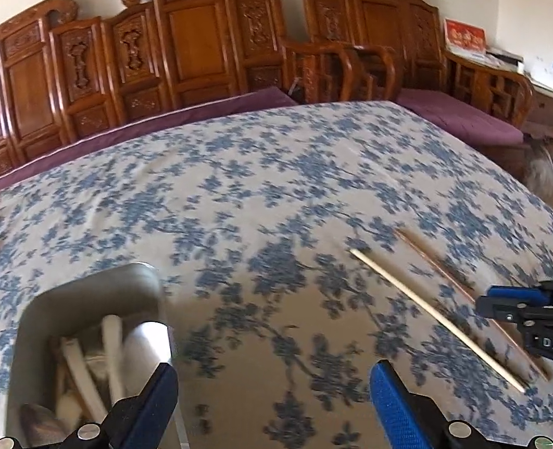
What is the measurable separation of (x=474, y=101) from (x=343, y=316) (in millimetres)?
1415

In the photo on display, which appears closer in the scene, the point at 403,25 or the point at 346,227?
the point at 346,227

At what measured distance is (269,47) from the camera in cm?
115.8

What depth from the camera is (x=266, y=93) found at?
45.47 inches

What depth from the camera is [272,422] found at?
0.169 meters

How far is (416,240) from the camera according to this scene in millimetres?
299

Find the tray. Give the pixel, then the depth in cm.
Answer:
[31,325], 18.3 cm

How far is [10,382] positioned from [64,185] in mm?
423

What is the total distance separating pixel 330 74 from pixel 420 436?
36.93 inches

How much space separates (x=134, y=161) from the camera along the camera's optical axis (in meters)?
0.500

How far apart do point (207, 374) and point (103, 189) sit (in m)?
0.355

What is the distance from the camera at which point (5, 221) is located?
1.346 feet

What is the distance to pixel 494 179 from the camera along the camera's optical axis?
0.410 metres

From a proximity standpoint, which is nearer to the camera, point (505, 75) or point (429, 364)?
point (429, 364)

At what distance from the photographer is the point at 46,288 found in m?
0.275

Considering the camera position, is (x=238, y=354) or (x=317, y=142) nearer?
(x=238, y=354)

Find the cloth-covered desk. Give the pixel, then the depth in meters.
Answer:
[276,221], 0.333 meters

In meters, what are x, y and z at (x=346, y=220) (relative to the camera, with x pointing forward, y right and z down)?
(0.330, 0.072, -0.006)

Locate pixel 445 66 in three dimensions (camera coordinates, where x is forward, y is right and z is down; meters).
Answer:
(1.285, 0.814, -0.820)
